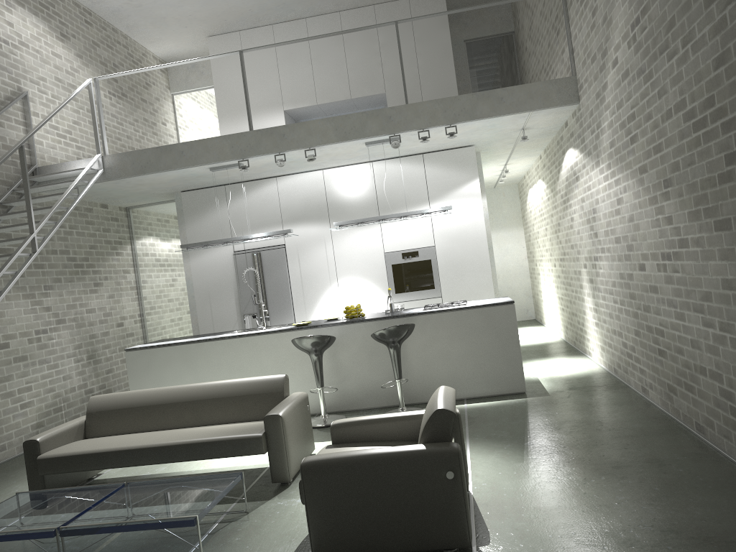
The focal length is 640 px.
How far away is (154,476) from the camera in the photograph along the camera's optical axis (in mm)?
5370

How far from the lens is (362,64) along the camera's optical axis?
1088cm

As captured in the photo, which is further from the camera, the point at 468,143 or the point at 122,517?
the point at 468,143

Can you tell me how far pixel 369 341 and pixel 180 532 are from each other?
128 inches

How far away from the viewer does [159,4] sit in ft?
32.2

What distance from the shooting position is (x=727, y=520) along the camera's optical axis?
3179 mm

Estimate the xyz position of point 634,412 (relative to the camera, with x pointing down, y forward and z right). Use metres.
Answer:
(1.15, 5.40, 2.25)

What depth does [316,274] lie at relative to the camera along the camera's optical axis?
8901mm

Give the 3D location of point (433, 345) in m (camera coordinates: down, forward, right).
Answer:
(0.74, 6.80, 0.69)

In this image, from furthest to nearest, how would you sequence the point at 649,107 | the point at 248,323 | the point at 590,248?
the point at 248,323, the point at 590,248, the point at 649,107

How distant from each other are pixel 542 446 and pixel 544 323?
26.7ft

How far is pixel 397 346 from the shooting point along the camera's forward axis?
6.33 meters

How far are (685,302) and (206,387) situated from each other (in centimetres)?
380

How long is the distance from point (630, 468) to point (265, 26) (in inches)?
379

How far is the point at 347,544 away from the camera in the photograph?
3249 millimetres

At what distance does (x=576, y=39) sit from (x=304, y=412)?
4.74 metres

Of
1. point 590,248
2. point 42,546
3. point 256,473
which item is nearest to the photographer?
point 42,546

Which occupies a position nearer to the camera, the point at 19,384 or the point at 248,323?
the point at 19,384

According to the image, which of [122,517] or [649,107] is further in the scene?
[649,107]

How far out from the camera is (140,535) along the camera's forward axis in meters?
4.05

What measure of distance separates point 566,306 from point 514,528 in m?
6.65

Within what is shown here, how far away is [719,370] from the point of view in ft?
13.2

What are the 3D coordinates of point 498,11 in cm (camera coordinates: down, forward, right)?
(-470, 1133, 232)
